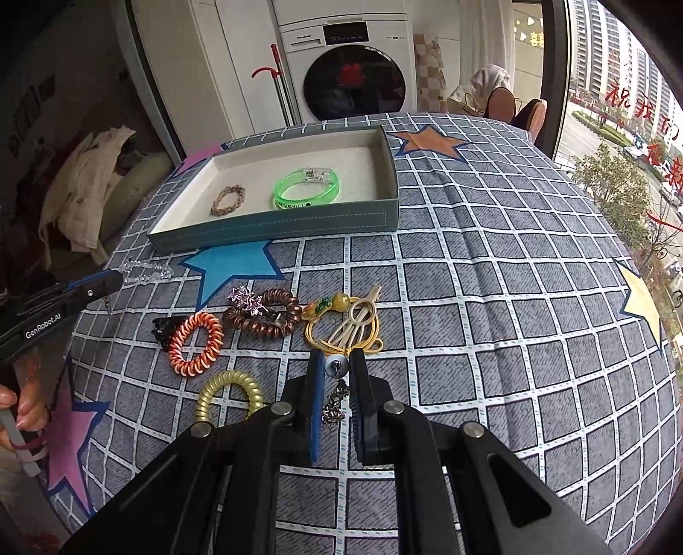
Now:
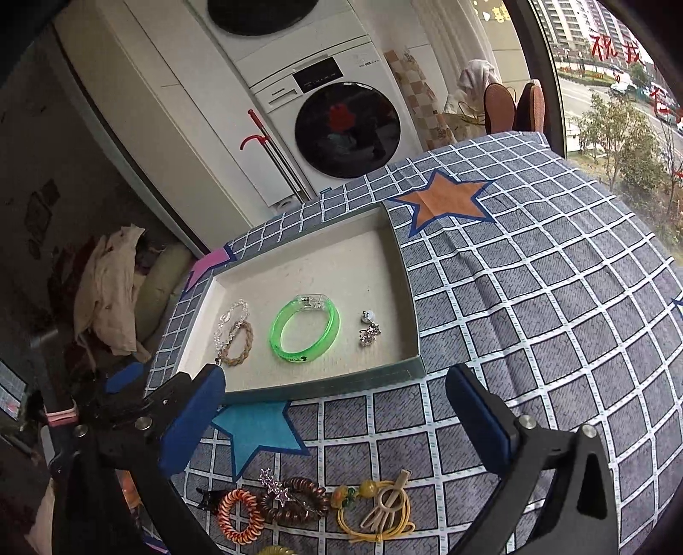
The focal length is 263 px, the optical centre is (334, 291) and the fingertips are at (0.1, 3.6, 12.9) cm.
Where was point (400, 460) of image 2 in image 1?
[370, 284]
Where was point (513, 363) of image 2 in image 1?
[469, 237]
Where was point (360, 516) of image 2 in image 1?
[328, 333]
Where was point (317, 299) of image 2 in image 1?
[321, 171]
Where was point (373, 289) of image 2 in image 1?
[362, 180]
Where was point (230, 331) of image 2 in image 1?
[222, 193]
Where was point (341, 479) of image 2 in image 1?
[313, 298]
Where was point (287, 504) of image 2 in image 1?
[256, 315]
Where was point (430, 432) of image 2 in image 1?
[399, 265]
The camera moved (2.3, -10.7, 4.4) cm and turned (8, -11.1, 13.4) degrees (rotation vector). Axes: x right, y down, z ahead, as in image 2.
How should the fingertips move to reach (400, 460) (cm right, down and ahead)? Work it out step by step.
In image 1: (370, 284)
Lens distortion: too large to triangulate
Estimated depth ≈ 15.2 cm
Right of the camera ≈ 4.6 cm
Down from the camera ≈ 11.8 cm
From the fingertips = (right, down, depth) - fingertips = (4.6, 11.8, 15.2) - (0.1, 3.6, 12.9) = (4.5, 8.2, 2.3) cm
Between the fingers? no
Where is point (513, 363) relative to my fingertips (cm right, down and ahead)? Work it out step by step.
In image 1: (469, 237)
Lens distortion: too large to triangulate
Estimated depth ≈ 15.5 cm
Right of the camera ≈ 13.1 cm
Down from the camera ≈ 5.3 cm
From the fingertips = (right, down, depth) - fingertips = (13.1, 5.3, 15.5) - (0.1, 3.6, 12.9) = (13.0, 1.7, 2.6) cm
Between the fingers? no
